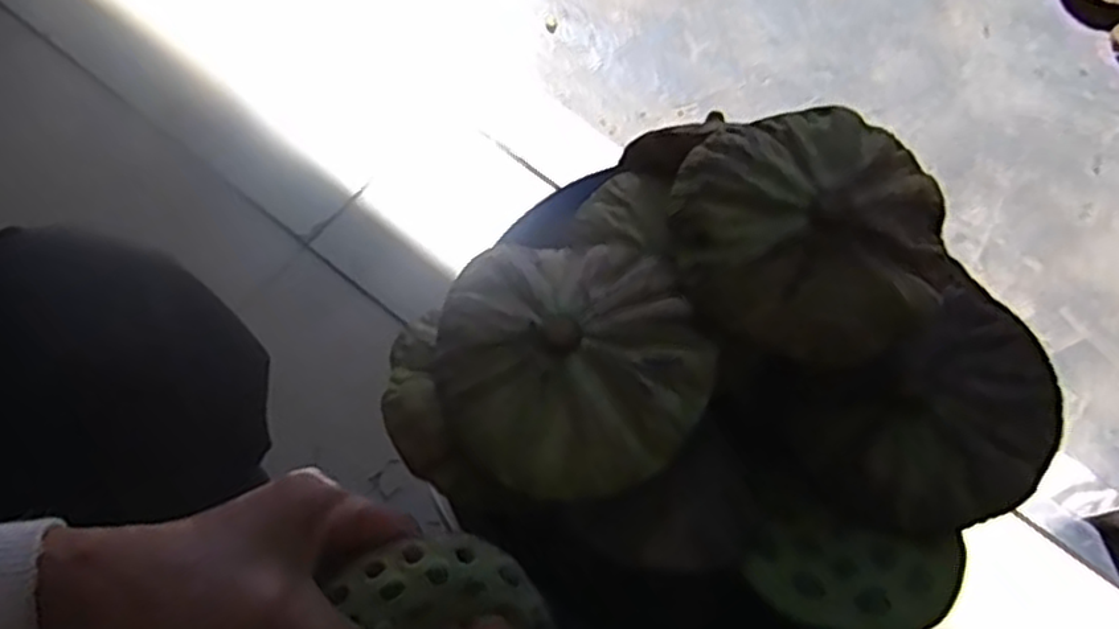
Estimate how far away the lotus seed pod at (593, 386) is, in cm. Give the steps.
Edge pixels: (433, 372), (716, 372)
Physical size ≈ 12.6 cm
Size in the image = 716 − 433 = 283 px
Focal length ≈ 850 px
Depth = focal length × physical size / size in the image = 850 × 12.6 / 283 = 37.8 cm
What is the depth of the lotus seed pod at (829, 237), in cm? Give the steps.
Edge pixels: (670, 218), (944, 218)
Physical size ≈ 12.3 cm
Size in the image = 944 − 670 = 274 px
Depth = focal length × physical size / size in the image = 850 × 12.3 / 274 = 38.2 cm
